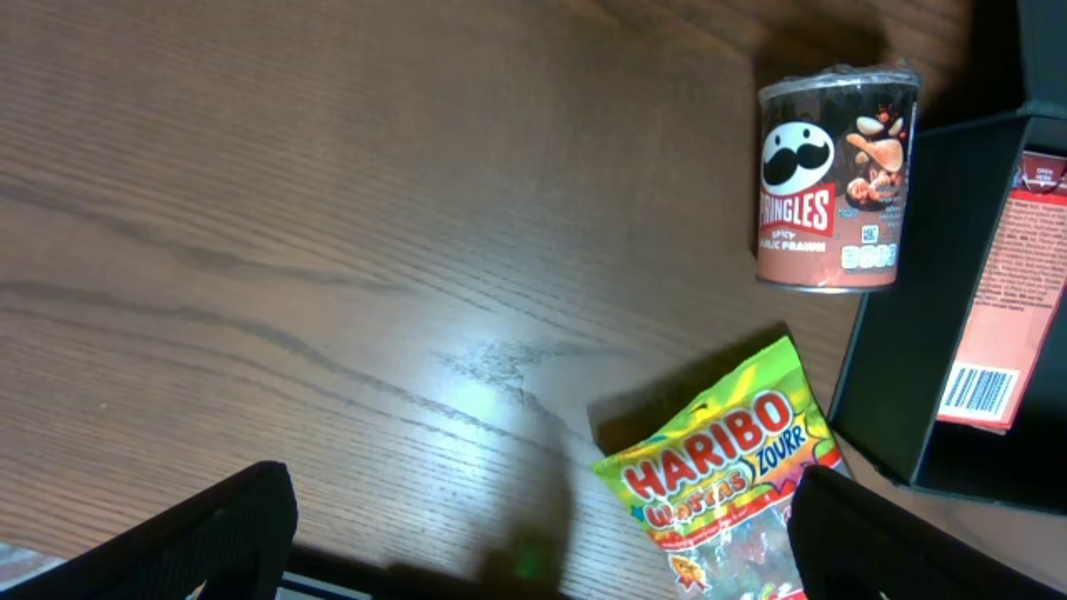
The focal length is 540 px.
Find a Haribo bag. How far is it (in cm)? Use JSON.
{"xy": [706, 480], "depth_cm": 32.4}
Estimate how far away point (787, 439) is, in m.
0.325
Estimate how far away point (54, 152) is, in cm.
33.7
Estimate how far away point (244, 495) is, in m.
0.081
